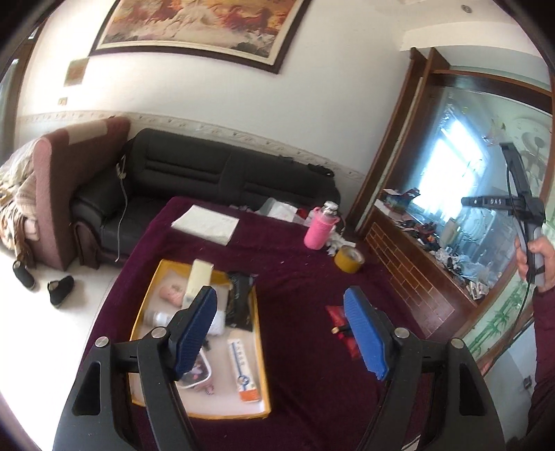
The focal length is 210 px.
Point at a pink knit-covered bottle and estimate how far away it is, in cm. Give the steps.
Pixel: (326, 218)
Edges: (315, 249), (330, 201)
Size in pixels = √((330 - 315)² + (249 - 201)²) = 50 px
True size ≈ 18.6 cm
Distance = focal length × true size / size in pixels = 210 × 18.6 / 50 = 78.1 cm
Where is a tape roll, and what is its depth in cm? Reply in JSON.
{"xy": [349, 259], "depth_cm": 72.2}
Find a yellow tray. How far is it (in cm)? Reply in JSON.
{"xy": [197, 406], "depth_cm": 22.9}
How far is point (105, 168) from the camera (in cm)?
108.3
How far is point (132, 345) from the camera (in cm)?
6.7
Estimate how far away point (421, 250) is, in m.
1.07
